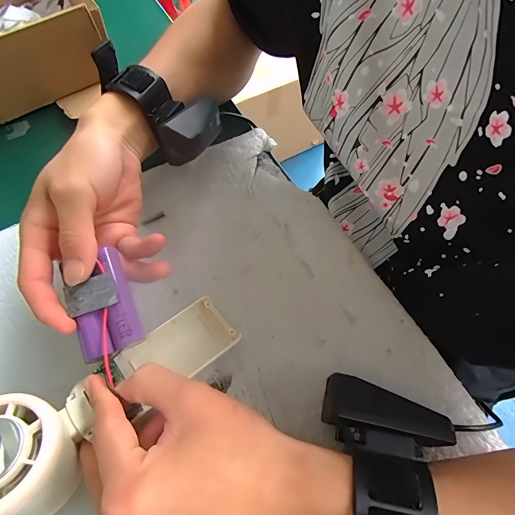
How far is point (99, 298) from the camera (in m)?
0.200
